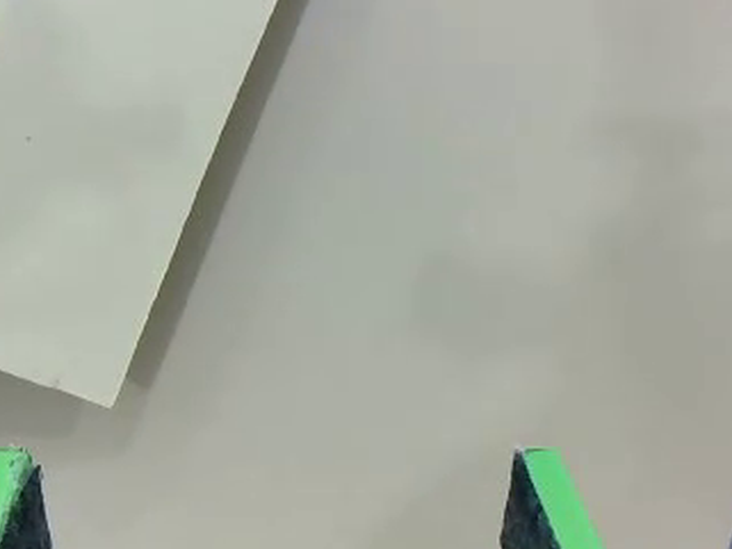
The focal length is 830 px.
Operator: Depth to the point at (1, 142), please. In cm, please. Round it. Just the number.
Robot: 34
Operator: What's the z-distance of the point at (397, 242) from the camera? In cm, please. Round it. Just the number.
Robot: 43
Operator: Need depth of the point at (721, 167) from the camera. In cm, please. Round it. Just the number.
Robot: 46
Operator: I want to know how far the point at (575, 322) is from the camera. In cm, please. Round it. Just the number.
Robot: 44
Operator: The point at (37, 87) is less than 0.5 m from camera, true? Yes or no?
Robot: Yes
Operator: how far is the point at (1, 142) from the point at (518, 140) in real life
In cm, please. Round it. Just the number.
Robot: 27
